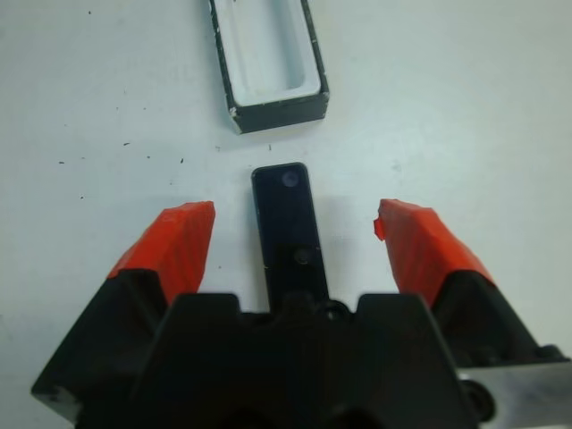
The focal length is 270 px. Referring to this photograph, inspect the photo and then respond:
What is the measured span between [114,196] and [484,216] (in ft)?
0.636

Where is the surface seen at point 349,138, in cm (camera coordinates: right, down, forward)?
(3.0, -5.0, 14.4)

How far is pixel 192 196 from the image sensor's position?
13.8cm

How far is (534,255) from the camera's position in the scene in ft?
0.461

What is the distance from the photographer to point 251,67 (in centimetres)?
14.2

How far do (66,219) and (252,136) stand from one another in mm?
104

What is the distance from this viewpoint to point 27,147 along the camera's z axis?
13.7cm

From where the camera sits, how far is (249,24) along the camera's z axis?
14.5 centimetres

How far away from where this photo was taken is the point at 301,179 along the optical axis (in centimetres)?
13.2

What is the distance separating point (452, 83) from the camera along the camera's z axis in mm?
149

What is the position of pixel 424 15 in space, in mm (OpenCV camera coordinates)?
(76, -126, 153)

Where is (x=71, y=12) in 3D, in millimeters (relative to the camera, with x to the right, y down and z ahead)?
(-130, -127, 148)

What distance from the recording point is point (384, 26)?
0.497 ft

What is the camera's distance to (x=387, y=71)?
0.488 ft

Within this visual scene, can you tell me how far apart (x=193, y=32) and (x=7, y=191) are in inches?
5.12

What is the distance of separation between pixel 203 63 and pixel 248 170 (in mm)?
65

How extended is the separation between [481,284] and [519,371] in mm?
26

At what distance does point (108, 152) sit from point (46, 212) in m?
0.043
